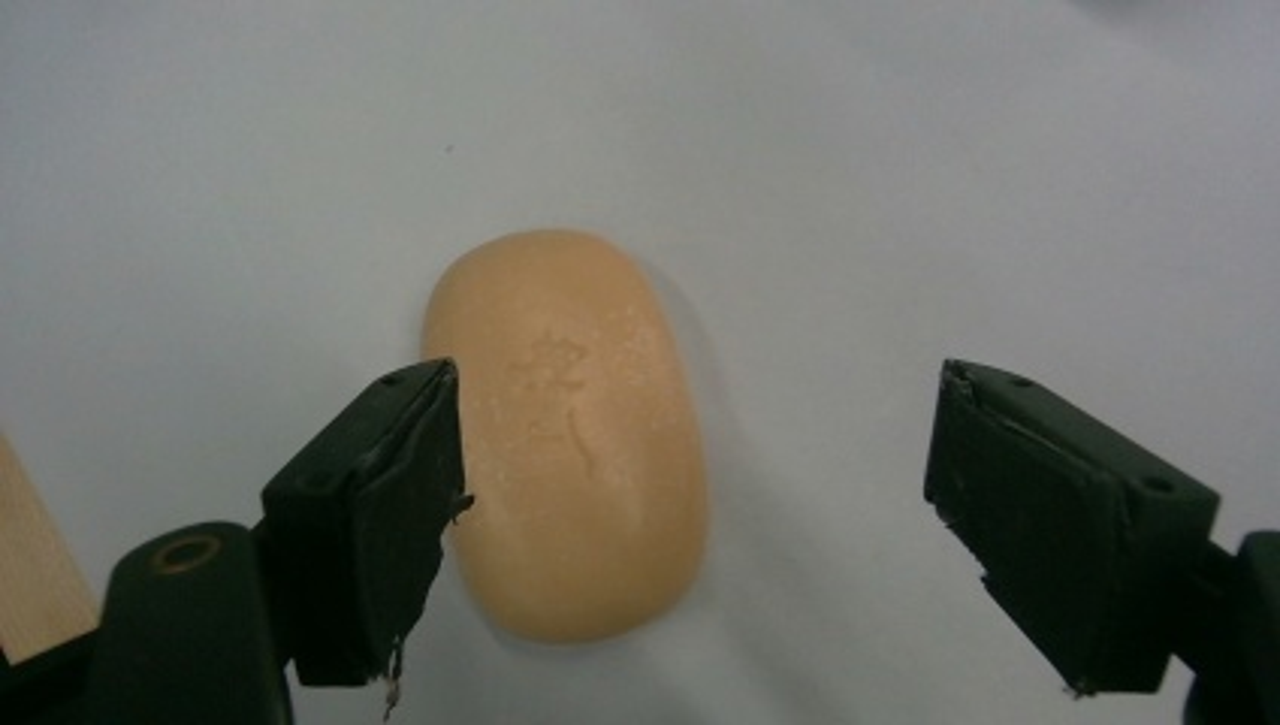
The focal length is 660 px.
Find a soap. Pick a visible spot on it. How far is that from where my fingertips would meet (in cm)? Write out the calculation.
Where the fingertips would meet: at (690, 400), depth ≈ 11.2 cm
Soap: at (575, 433), depth ≈ 13.4 cm
Forward = object depth − fingertip depth = 13.4 − 11.2 = 2.2 cm
Right of the fingertips ≈ -2.2 cm
Down from the fingertips ≈ 0.8 cm
Straight-line distance = √(forward² + right² + down²) = √(2.2² + (-2.2)² + 0.8²) = 3.2 cm
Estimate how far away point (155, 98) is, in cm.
18.6
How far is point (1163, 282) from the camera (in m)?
0.176
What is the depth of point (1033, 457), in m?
0.075
